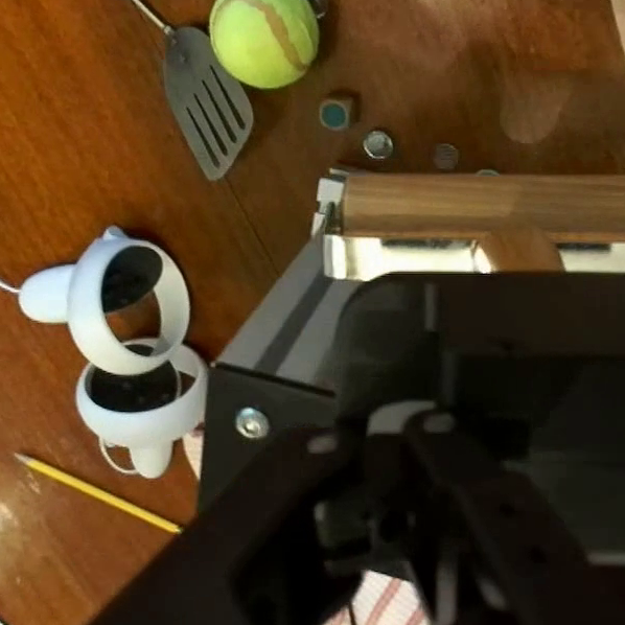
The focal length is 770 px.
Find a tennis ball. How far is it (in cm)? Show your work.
Location: (263, 31)
Edges: (208, 32), (319, 32)
Size in the image = 319 - 208 = 111 px
Actual size: about 6.3 cm
Distance from the camera = focal length * actual size / size in the image = 770 * 6.3 / 111 = 43.7 cm
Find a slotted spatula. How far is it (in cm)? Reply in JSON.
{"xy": [207, 103], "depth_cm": 49.6}
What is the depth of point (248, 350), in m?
0.300
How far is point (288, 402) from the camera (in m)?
0.287
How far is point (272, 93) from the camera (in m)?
0.509
